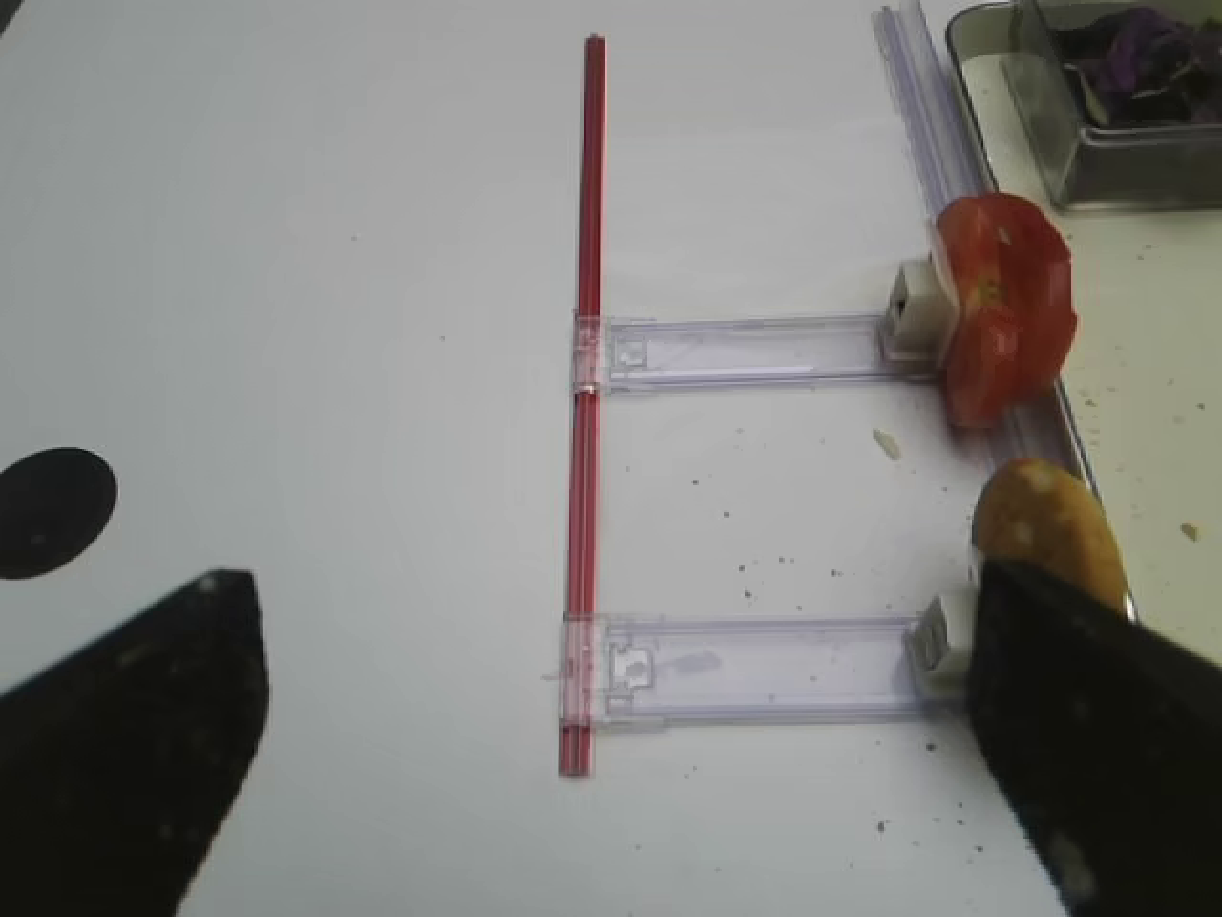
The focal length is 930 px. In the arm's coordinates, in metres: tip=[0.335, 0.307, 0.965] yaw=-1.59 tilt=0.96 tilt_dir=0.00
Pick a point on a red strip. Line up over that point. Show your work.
Red strip: pixel (583, 472)
Going straight down, the gripper lands at: (632, 869)
Offset right in the picture ≈ -0.017 m
Offset up in the picture ≈ 0.145 m
Picture right, in the arm's axes = (cos(yaw), sin(yaw)) = (cos(-1.59), sin(-1.59)) = (-0.019, -1.000)
Picture up, in the arm's axes = (-sin(yaw), cos(yaw)) = (1.000, -0.019)
Move = offset right × picture right + offset up × picture up = -0.017 × (-0.019, -1.000) + 0.145 × (1.000, -0.019) = (0.145, 0.014) m
Target = tip + move = (0.335, 0.307) + (0.145, 0.014) = (0.480, 0.321) m
Distance to move = √(0.145² + 0.014²) = 0.146 m
Lined up already (within 0.02 m)? 0.146 ≥ 0.02, so no
